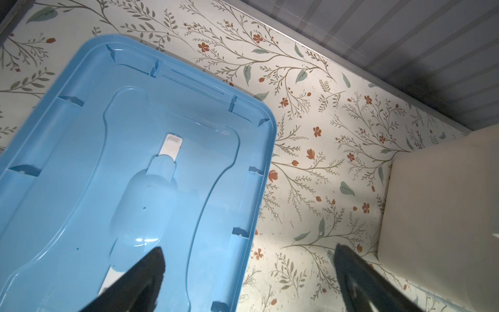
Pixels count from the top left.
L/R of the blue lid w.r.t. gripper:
Left
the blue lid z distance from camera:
18.0cm
